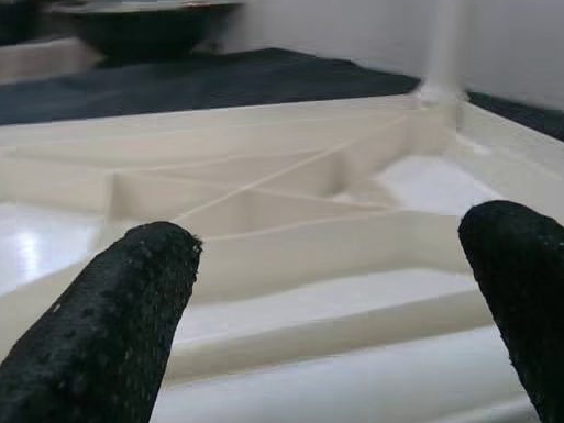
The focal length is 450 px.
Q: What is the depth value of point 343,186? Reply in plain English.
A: From the look of it, point 343,186 is 0.312 m from the camera.
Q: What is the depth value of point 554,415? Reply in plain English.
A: From the look of it, point 554,415 is 0.072 m from the camera.
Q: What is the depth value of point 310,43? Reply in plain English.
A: From the look of it, point 310,43 is 0.841 m from the camera.
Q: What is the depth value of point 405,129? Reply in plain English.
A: From the look of it, point 405,129 is 0.371 m from the camera.
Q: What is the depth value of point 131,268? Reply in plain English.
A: From the look of it, point 131,268 is 0.076 m from the camera.
